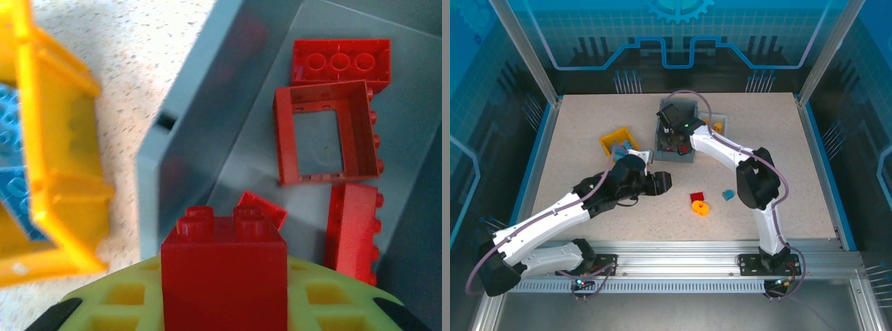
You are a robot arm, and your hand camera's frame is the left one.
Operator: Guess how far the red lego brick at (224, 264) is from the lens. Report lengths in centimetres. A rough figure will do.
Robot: About 6 centimetres
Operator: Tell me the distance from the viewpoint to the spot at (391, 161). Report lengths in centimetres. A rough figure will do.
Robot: About 19 centimetres
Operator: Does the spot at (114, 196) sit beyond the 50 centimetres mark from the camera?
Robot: No
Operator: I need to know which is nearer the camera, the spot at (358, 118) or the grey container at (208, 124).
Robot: The grey container at (208, 124)
